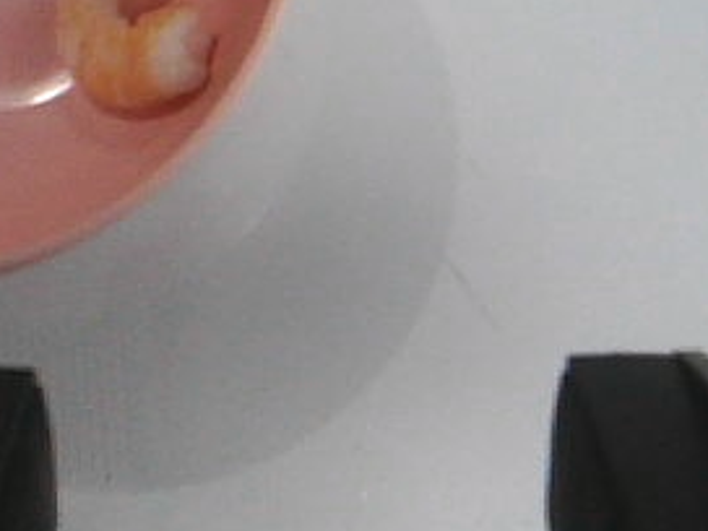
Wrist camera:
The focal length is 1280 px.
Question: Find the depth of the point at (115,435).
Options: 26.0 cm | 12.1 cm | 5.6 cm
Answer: 26.0 cm

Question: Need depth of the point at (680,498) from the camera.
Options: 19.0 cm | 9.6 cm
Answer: 9.6 cm

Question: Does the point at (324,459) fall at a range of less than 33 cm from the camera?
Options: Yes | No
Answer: Yes

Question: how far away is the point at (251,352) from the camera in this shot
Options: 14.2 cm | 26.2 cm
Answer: 26.2 cm

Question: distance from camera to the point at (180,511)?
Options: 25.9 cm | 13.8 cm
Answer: 25.9 cm

